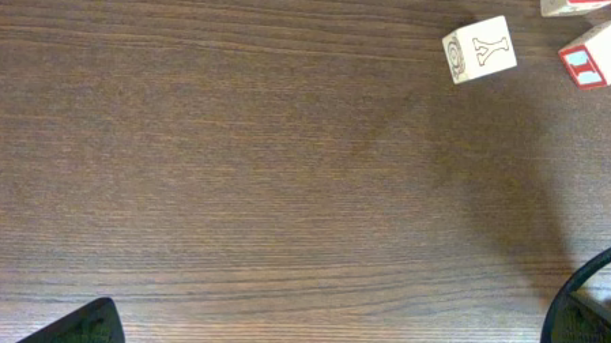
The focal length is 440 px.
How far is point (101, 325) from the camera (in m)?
0.09
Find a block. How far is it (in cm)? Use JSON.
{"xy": [481, 53], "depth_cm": 25.9}
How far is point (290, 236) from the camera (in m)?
0.29
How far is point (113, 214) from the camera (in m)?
0.28
